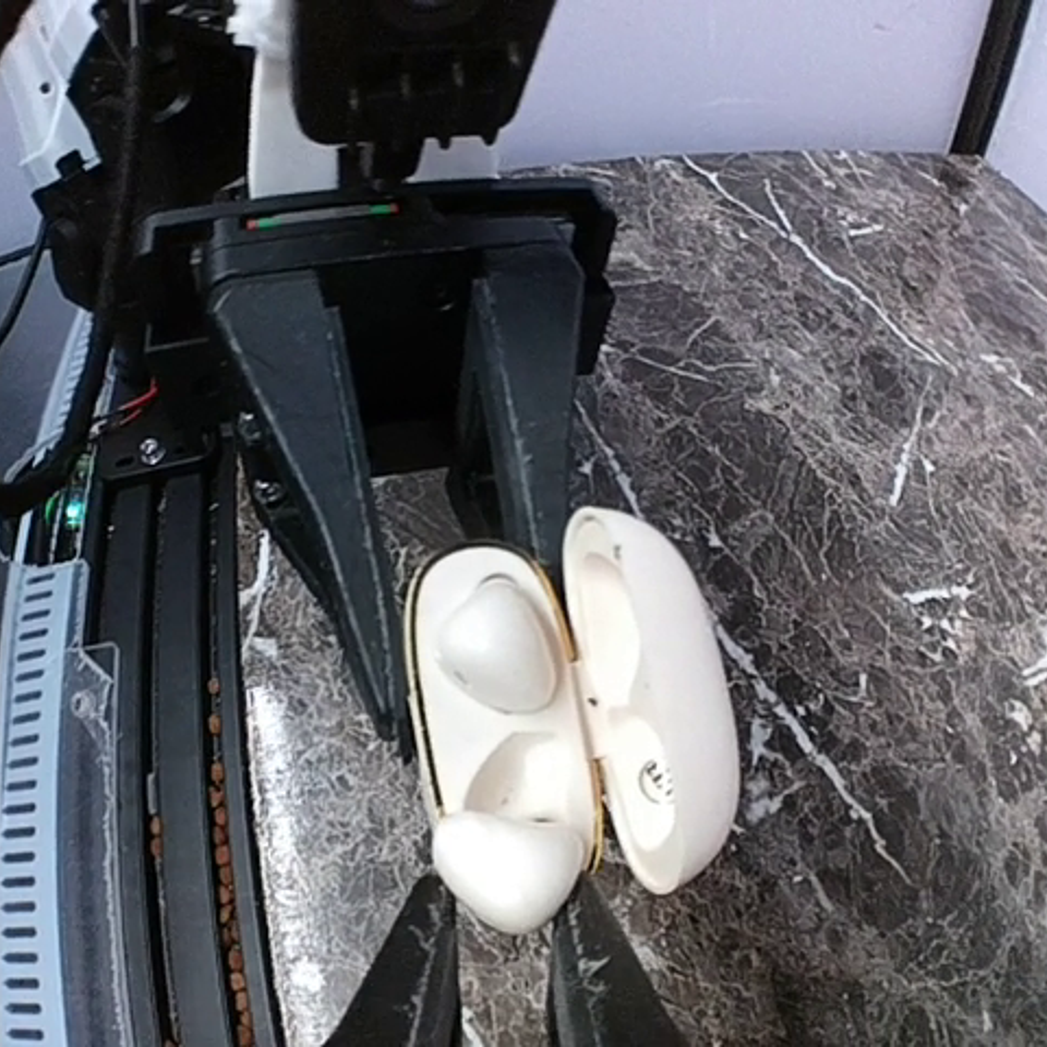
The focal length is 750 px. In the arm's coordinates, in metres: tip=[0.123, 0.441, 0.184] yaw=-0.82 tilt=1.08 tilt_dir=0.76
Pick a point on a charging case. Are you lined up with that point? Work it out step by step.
Charging case: pixel (631, 731)
Spot straight below the gripper: (512, 966)
Error right in the image ≈ 0.018 m
Error up in the image ≈ 0.022 m
Image right, in the arm's axes = (cos(yaw), sin(yaw)) = (cos(-0.82), sin(-0.82)) = (0.682, -0.731)
Image up, in the arm's axes = (-sin(yaw), cos(yaw)) = (0.731, 0.682)
Move = error right × image right + error up × image up = 0.018 × (0.682, -0.731) + 0.022 × (0.731, 0.682) = (0.028, 0.002) m
Target = tip + move = (0.123, 0.441) + (0.028, 0.002) = (0.151, 0.443) m
Length of the move = √(0.028² + 0.002²) = 0.028 m
Lined up (within 0.02 m)? 0.028 ≥ 0.02, so no
